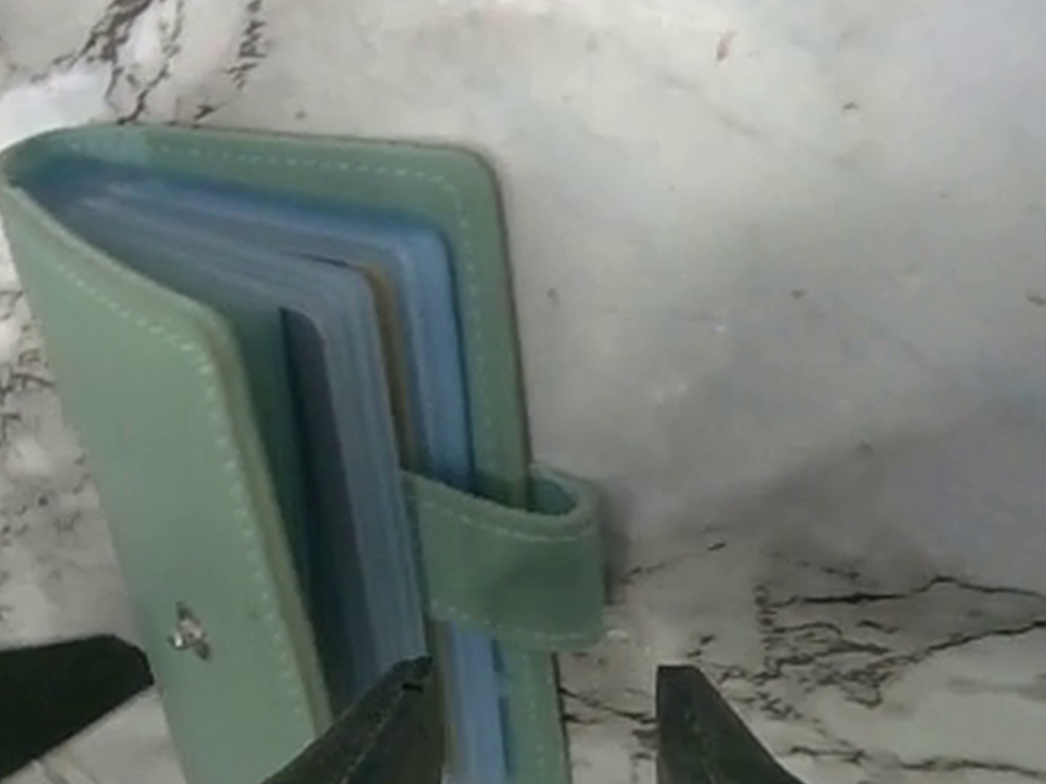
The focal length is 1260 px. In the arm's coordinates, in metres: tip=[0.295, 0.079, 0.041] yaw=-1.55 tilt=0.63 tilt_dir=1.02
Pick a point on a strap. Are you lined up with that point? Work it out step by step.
Strap: at (516, 574)
Spot straight below the gripper: (656, 582)
Error right in the picture ≈ -0.012 m
Error up in the picture ≈ 0.006 m
Picture right, in the arm's axes = (cos(yaw), sin(yaw)) = (cos(-1.55), sin(-1.55)) = (0.021, -1.000)
Picture up, in the arm's axes = (-sin(yaw), cos(yaw)) = (1.000, 0.021)
Move = error right × picture right + error up × picture up = -0.012 × (0.021, -1.000) + 0.006 × (1.000, 0.021) = (0.006, 0.012) m
Goal = tip + move = (0.295, 0.079) + (0.006, 0.012) = (0.301, 0.091) m
Length of the move = √(0.006² + 0.012²) = 0.013 m
Lined up (within 0.02 m)? 0.013 < 0.02, so yes
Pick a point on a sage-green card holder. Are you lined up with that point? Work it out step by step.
Sage-green card holder: at (177, 376)
Spot straight below the gripper: (656, 582)
Error right in the picture ≈ -0.036 m
Error up in the picture ≈ 0.040 m
Picture right, in the arm's axes = (cos(yaw), sin(yaw)) = (cos(-1.55), sin(-1.55)) = (0.021, -1.000)
Picture up, in the arm's axes = (-sin(yaw), cos(yaw)) = (1.000, 0.021)
Move = error right × picture right + error up × picture up = -0.036 × (0.021, -1.000) + 0.040 × (1.000, 0.021) = (0.039, 0.037) m
Goal = tip + move = (0.295, 0.079) + (0.039, 0.037) = (0.334, 0.116) m
Length of the move = √(0.039² + 0.037²) = 0.054 m
Lined up (within 0.02 m)? 0.054 ≥ 0.02, so no
